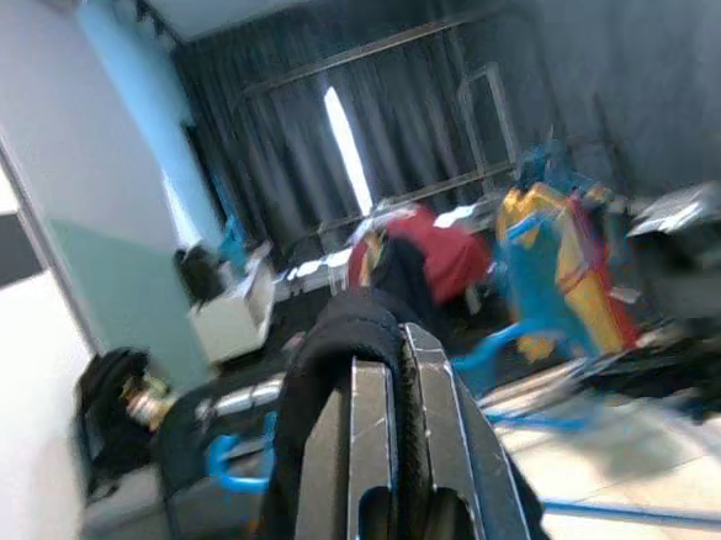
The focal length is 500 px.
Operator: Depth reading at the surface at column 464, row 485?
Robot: 2.6 in.
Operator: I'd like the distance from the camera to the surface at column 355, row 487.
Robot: 2.6 in.
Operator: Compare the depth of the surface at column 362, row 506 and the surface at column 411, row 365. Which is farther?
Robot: The surface at column 411, row 365.
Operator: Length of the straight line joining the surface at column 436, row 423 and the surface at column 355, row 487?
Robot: 0.7 in.
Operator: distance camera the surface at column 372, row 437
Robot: 2.8 in.
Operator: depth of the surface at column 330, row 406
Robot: 3.1 in.
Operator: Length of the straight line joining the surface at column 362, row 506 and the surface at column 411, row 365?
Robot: 1.2 in.
